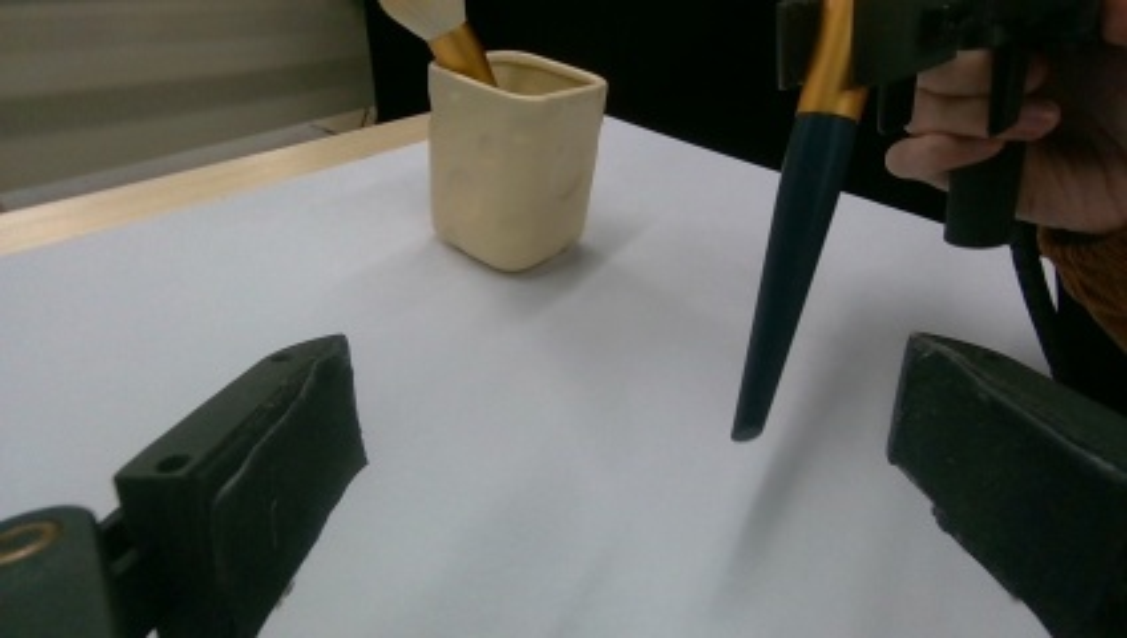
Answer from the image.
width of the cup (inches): 4
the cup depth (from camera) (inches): 12
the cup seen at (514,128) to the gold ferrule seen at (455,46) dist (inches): 2
